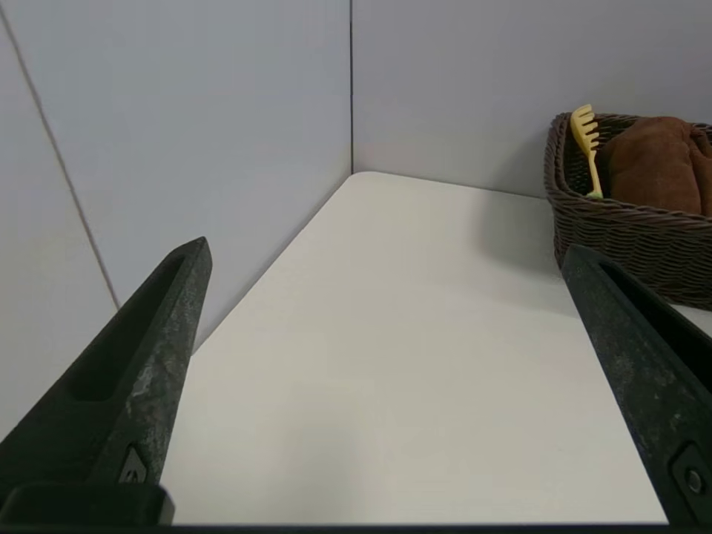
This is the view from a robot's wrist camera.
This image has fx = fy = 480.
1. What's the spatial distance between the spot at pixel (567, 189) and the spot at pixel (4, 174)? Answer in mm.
Approx. 362 mm
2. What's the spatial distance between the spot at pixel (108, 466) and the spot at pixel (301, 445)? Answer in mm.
Approx. 258 mm
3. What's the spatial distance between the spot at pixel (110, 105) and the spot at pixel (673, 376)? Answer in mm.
Approx. 277 mm
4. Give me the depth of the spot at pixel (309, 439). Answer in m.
Approx. 0.313 m
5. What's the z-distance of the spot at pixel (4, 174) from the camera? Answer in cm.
Approx. 21.0 cm
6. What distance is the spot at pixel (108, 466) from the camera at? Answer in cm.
Approx. 6.6 cm
